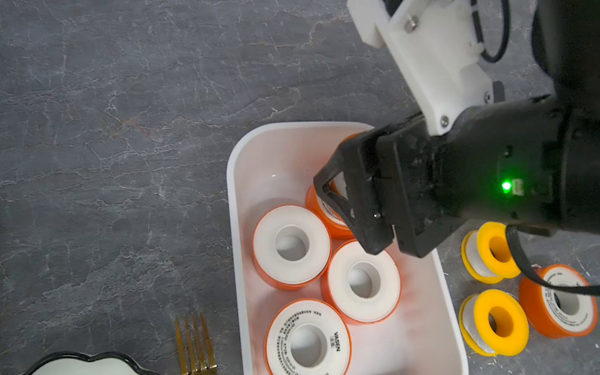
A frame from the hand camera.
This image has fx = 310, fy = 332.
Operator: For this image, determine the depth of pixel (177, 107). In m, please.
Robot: 0.349 m
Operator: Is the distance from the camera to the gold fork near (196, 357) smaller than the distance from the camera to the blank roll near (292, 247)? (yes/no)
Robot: yes
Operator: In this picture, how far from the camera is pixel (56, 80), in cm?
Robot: 33.8 cm
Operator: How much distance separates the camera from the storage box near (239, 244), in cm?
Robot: 22.9 cm
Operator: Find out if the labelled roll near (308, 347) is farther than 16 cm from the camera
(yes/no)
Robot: yes
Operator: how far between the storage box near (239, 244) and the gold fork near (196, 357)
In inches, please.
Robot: 3.9 in
